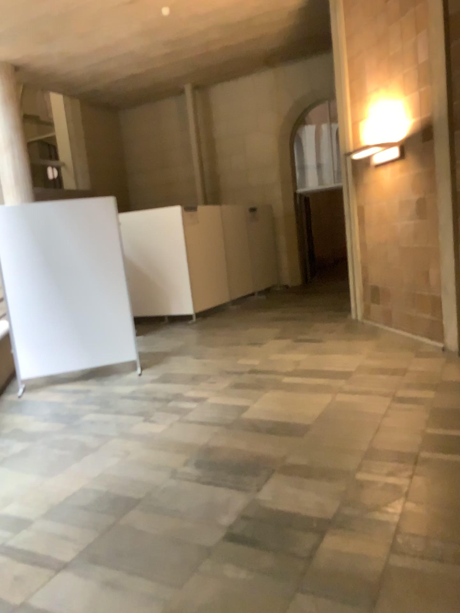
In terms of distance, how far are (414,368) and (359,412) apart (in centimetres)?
109

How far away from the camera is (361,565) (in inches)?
83.3

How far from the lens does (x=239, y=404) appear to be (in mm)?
4168

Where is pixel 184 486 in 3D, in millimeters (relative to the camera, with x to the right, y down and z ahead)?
(-272, 1061, 2926)

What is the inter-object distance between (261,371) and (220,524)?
251cm

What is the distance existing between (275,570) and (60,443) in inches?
86.7

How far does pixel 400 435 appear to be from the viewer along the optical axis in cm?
330

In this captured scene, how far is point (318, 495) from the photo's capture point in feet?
8.81

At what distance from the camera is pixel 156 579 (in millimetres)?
2154

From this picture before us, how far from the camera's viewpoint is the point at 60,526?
2635 millimetres

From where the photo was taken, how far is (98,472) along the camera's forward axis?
10.6 ft

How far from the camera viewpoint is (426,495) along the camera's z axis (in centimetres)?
257

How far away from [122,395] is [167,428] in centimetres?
109

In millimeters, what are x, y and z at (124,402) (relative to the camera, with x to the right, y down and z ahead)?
(-965, 886, 4543)

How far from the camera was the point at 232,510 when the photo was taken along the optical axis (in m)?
2.62

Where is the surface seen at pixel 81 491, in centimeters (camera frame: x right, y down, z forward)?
(-89, 111, 299)
